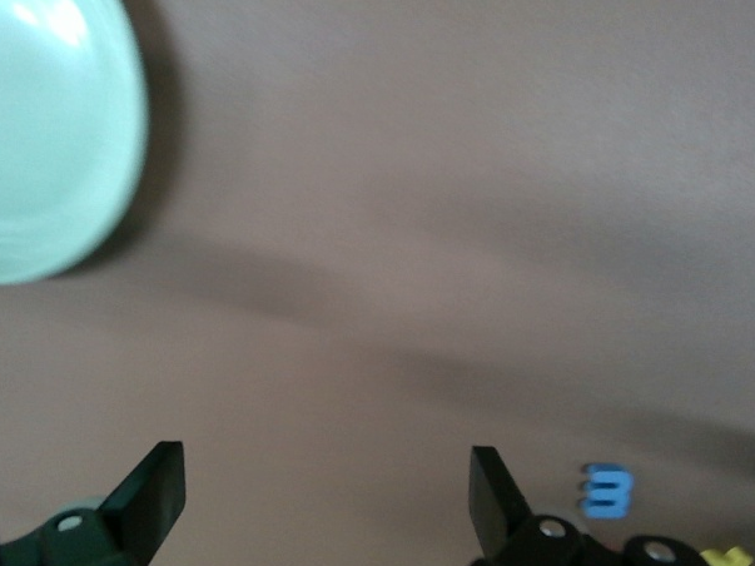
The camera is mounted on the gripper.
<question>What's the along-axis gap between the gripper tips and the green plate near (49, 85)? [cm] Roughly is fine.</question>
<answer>9 cm</answer>
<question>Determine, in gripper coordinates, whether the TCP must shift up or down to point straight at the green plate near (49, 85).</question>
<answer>up</answer>
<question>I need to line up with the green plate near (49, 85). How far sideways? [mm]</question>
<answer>145 mm to the left</answer>
